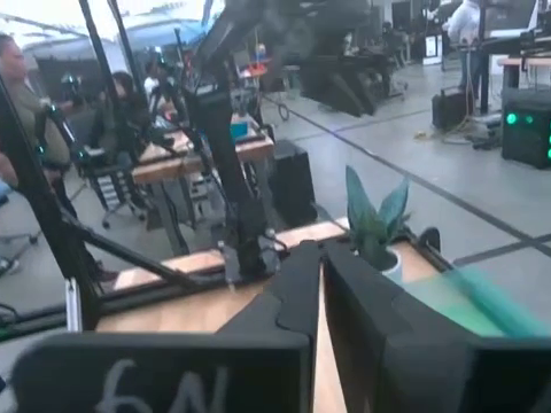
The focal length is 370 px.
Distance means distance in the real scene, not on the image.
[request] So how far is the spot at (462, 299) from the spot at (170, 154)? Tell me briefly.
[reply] Close to 1.81 m.
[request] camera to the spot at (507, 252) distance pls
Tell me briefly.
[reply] Estimated at 2.20 m.
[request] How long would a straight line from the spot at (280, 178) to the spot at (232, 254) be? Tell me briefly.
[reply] roughly 1.89 m
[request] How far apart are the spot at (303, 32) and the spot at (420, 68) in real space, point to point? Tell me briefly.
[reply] Looks like 5.17 m.
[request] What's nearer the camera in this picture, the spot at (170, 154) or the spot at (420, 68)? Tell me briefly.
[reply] the spot at (170, 154)
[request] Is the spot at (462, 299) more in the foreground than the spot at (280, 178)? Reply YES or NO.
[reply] YES
